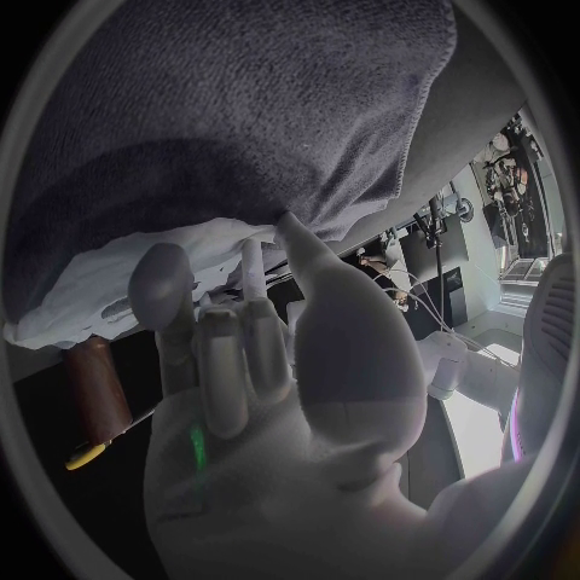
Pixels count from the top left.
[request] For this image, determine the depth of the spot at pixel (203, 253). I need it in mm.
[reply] 105 millimeters.
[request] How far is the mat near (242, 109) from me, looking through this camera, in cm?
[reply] 3.0 centimeters.
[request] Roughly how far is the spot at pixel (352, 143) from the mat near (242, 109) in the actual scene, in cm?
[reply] 5.7 centimeters.
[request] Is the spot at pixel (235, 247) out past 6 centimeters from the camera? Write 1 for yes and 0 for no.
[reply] 1
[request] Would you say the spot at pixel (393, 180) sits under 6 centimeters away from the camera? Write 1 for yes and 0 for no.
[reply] 0
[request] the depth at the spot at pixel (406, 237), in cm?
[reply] 99.9 centimeters.
